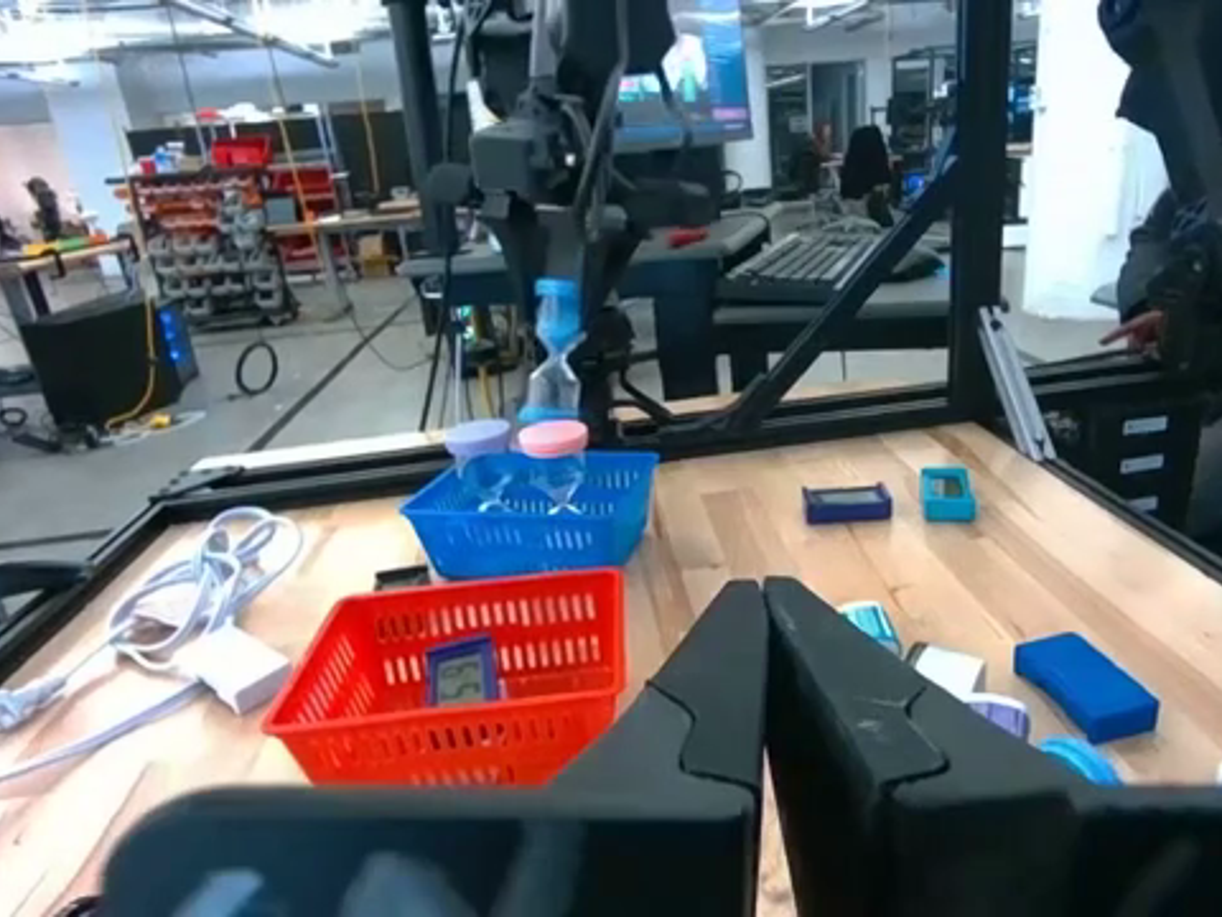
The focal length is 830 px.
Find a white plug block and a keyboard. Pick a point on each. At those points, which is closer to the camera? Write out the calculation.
White plug block: at (230, 661), depth ≈ 46.3 cm
Keyboard: at (800, 268), depth ≈ 108.1 cm
Comparison: 46.3 < 108.1
Answer: white plug block
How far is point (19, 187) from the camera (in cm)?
414.5
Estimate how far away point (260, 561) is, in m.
0.596
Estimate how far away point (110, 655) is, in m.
0.508
